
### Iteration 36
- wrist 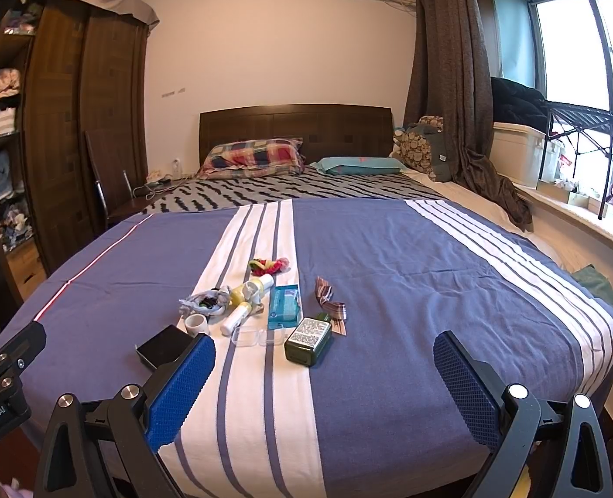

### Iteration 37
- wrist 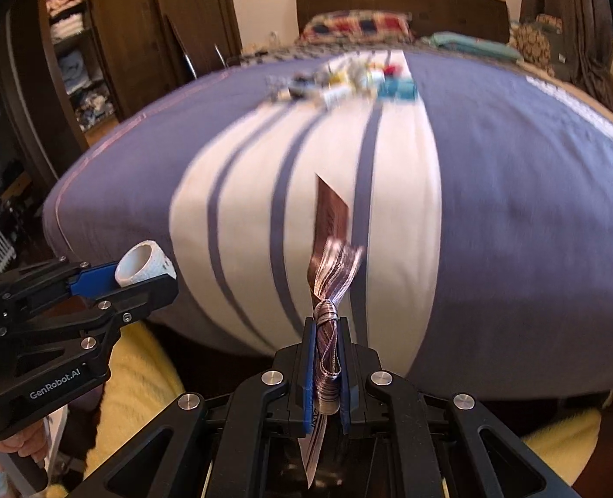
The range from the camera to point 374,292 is 15.7cm.
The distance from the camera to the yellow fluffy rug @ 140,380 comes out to 39.1cm.
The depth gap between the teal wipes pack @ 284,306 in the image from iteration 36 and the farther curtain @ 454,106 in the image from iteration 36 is 87.6cm.
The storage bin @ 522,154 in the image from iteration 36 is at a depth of 95.4cm.
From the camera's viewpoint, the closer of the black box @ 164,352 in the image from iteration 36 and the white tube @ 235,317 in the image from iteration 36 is the black box.
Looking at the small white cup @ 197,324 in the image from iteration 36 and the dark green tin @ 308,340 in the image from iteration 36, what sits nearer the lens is the dark green tin.
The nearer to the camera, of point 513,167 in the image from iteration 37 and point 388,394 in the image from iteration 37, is point 388,394 in the image from iteration 37.
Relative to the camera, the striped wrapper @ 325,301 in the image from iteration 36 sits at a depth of 39.3cm.
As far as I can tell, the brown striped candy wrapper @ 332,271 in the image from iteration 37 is 13.7cm from the camera.
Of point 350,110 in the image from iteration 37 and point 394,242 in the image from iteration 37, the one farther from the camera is point 350,110 in the image from iteration 37.
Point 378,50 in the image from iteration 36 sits 165.9cm from the camera.
